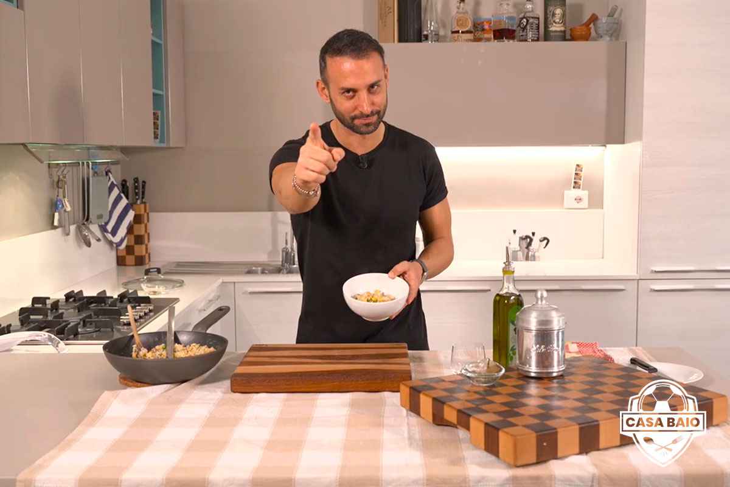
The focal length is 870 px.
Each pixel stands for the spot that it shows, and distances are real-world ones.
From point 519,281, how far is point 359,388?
2256mm

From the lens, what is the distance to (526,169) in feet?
15.0

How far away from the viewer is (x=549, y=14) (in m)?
4.29

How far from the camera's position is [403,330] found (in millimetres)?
2443

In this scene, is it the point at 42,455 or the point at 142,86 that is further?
the point at 142,86

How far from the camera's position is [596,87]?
4160 millimetres

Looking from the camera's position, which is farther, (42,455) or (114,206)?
(114,206)

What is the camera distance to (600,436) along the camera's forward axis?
1.42 m

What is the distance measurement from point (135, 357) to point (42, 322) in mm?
1128

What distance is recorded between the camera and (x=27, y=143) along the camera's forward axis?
8.62 ft

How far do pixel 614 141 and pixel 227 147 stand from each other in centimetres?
195

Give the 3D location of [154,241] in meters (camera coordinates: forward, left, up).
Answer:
(4.61, 1.12, 0.01)

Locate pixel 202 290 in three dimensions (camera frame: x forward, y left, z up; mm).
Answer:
(3686, 692, -198)

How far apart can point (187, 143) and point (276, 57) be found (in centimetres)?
65

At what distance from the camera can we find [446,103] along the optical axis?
13.7 feet

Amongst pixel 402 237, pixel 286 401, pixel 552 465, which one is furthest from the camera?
pixel 402 237

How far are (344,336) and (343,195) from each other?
1.29 feet

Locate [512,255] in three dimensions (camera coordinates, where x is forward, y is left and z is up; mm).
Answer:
(4434, -755, -61)

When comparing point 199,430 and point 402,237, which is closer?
point 199,430

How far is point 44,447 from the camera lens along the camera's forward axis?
1.47m

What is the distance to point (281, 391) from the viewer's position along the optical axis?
5.80 feet

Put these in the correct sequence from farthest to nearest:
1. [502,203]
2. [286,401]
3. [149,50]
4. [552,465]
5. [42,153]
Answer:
[502,203] > [149,50] > [42,153] > [286,401] > [552,465]

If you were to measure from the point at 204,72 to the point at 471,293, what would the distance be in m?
1.79
